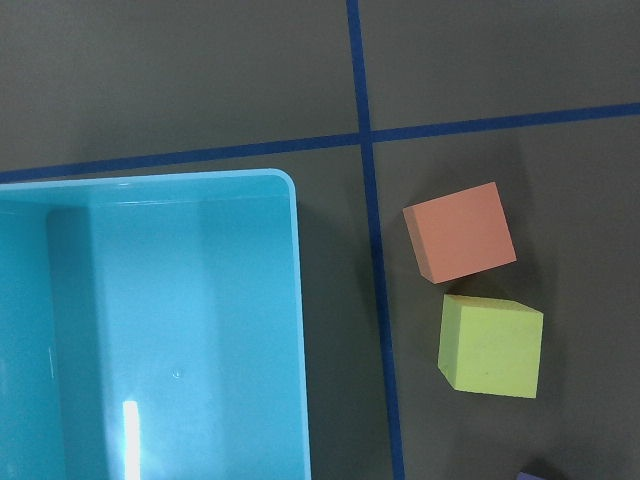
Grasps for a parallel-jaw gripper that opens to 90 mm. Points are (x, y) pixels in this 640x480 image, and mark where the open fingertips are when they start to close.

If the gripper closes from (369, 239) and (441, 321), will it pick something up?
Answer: No

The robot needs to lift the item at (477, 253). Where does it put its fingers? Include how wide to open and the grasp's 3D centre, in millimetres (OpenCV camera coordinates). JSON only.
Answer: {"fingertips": [[444, 184], [458, 280]], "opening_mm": 78, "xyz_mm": [106, -7, 373]}

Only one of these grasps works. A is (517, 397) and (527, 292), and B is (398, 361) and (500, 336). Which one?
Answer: A

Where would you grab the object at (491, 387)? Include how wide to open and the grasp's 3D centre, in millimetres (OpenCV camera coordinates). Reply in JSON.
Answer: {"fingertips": [[480, 394], [487, 286]], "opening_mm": 88, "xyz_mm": [132, 80, 375]}

